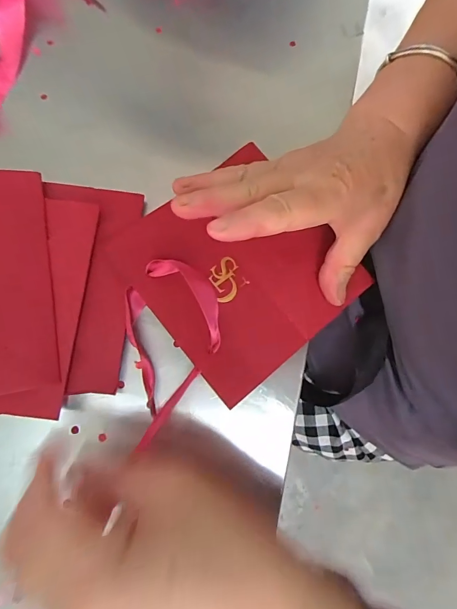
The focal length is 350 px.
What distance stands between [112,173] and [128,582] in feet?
2.84

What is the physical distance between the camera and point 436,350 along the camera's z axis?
8.72 inches

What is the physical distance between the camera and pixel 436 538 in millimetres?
942

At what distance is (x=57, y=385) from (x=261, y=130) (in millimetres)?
858

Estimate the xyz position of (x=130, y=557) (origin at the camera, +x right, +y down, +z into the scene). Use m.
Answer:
(-0.035, 0.090, 0.127)

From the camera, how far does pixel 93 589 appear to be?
0.392 feet

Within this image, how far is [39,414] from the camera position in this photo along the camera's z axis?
211 mm

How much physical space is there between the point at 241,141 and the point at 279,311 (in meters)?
0.78

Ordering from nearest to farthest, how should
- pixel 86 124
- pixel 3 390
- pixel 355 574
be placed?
pixel 3 390, pixel 86 124, pixel 355 574

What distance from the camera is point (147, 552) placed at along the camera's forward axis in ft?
0.42

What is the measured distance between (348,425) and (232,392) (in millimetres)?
204

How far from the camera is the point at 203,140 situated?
866 mm

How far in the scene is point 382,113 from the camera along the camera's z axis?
0.22 meters

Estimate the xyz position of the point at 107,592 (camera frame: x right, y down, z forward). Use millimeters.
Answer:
(-40, 95, 119)

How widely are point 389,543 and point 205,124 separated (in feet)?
3.84

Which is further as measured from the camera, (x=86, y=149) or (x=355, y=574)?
(x=355, y=574)

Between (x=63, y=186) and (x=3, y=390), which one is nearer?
(x=3, y=390)

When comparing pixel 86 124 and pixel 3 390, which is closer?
pixel 3 390

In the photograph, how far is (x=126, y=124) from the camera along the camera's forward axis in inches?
30.04

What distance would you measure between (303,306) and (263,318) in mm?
29

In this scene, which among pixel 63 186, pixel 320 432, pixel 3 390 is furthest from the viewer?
pixel 320 432

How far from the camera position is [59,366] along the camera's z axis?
0.707ft

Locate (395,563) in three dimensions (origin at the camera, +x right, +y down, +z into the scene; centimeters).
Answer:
(42.3, 65.5, 91.3)
